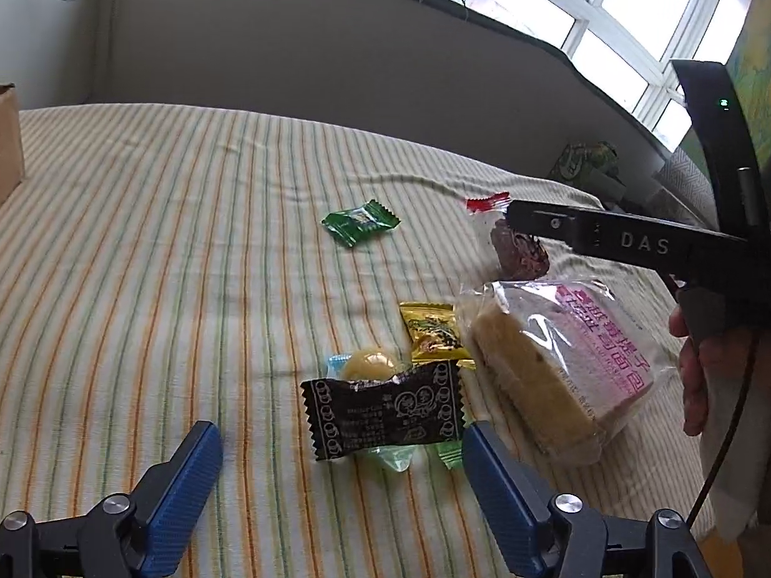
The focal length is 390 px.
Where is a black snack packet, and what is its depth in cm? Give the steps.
Position in the image: (387, 412)
Edges: (307, 421), (461, 400)
Apparent span = sqrt((461 - 307)^2 + (421 - 400)^2) = 155 px
Real span ≈ 5.0 cm
Distance from the camera = focal length * real span / apparent span = 390 * 5.0 / 155 = 12.6 cm
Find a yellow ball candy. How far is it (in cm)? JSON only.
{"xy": [370, 363], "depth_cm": 13.4}
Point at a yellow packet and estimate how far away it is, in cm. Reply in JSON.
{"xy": [434, 334], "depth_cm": 16.6}
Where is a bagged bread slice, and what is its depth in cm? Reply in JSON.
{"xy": [556, 359], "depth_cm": 14.4}
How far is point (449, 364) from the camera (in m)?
0.12
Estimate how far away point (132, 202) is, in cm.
17.5
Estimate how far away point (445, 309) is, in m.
0.19
